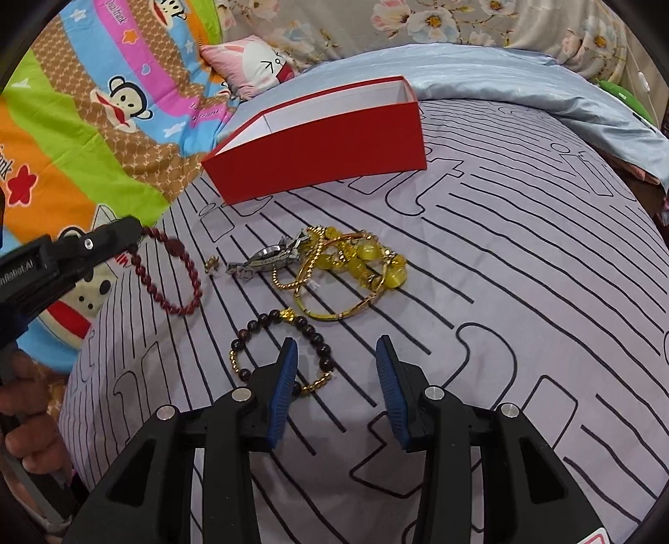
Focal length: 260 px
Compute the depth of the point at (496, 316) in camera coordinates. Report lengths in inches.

4.6 in

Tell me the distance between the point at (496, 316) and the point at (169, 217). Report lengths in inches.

16.8 in

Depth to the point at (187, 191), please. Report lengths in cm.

38.7 cm

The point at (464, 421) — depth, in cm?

6.1 cm

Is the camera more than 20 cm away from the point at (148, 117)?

yes

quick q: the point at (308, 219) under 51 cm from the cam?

yes

